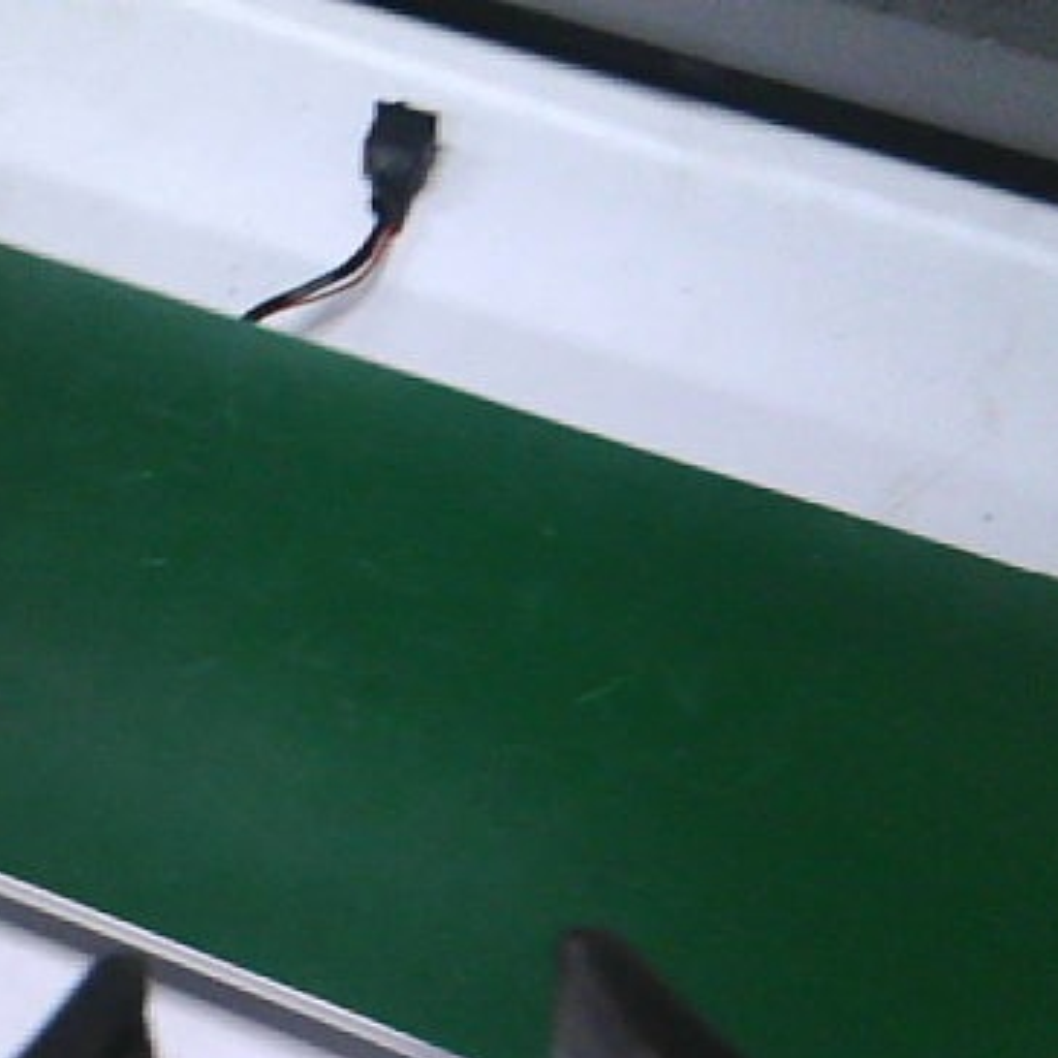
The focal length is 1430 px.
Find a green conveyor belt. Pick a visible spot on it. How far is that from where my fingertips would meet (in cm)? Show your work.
Where the fingertips would meet: pixel (377, 1056), depth ≈ 11.7 cm
Green conveyor belt: pixel (358, 675), depth ≈ 31.4 cm
Ahead = object depth - fingertip depth = 31.4 - 11.7 = 19.7 cm
Right of the fingertips ≈ 0.1 cm
Down from the fingertips ≈ -2.9 cm
Total distance = √(ahead² + right² + down²) = √(19.7² + 0.1² + (-2.9)²) = 19.9 cm
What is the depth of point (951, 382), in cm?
41.9
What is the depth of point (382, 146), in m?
0.437
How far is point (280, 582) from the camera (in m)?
0.322
